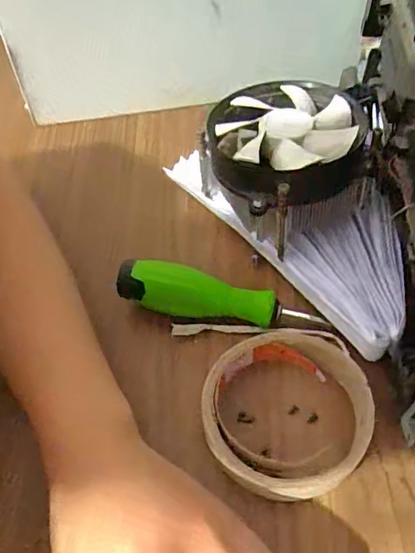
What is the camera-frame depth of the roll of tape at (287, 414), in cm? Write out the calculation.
Opposite edges: (199, 412), (375, 412)
Actual span across the view ≈ 9.5 cm
Span in the image = 375 − 199 = 176 px
Focal length ≈ 510 px
Depth = focal length × actual span / span in the image = 510 × 9.5 / 176 = 27.5 cm
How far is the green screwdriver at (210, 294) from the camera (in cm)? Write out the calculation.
Opposite edges: (119, 267), (331, 327)
Actual span across the view ≈ 13.4 cm
Span in the image = √((331 − 119)² + (327 − 267)²) = 220 px
Depth = focal length × actual span / span in the image = 510 × 13.4 / 220 = 31.1 cm
